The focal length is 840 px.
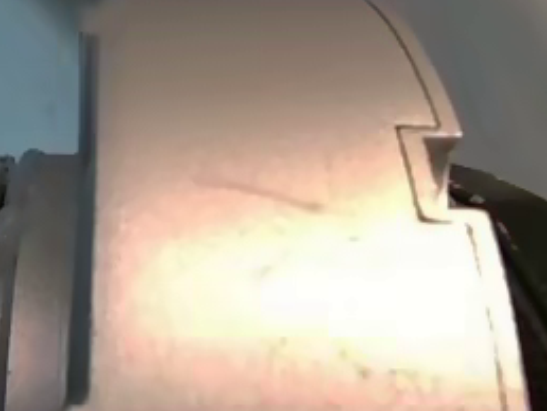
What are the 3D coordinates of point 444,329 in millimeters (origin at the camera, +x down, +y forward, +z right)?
(9, 66, 12)

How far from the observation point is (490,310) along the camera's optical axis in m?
0.067

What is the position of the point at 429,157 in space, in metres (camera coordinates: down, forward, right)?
(-0.004, 0.073, 0.013)

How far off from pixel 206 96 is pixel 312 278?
17mm

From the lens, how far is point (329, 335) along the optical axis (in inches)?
2.50

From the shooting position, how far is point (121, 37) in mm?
73

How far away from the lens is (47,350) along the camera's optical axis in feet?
0.219

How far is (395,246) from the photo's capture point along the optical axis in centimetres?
6.7

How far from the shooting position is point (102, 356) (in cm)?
6.0

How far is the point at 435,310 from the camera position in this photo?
0.066m

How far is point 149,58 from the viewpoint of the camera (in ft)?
0.236

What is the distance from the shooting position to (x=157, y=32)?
7.4cm

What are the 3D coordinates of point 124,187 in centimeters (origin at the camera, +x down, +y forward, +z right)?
(-0.1, 6.4, -1.2)
